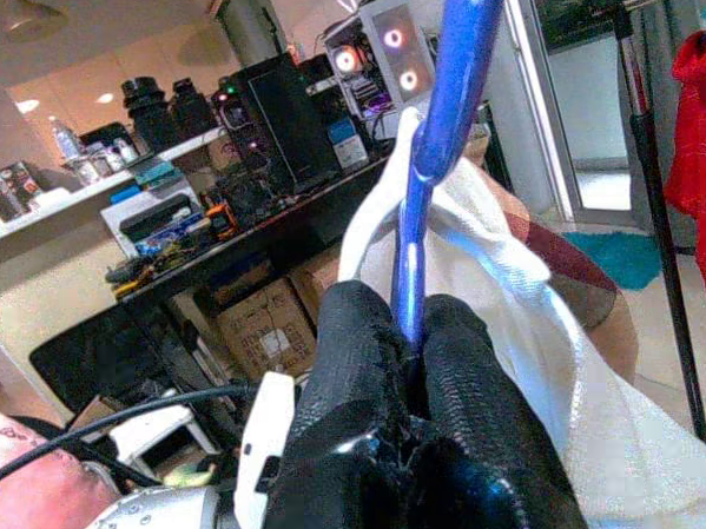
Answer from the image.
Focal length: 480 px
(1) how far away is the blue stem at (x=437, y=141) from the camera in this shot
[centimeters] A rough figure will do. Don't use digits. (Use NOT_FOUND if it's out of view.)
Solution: Eight centimetres.
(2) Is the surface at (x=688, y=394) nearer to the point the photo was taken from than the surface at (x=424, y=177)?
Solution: No.
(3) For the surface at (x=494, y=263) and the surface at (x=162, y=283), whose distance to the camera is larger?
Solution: The surface at (x=162, y=283).
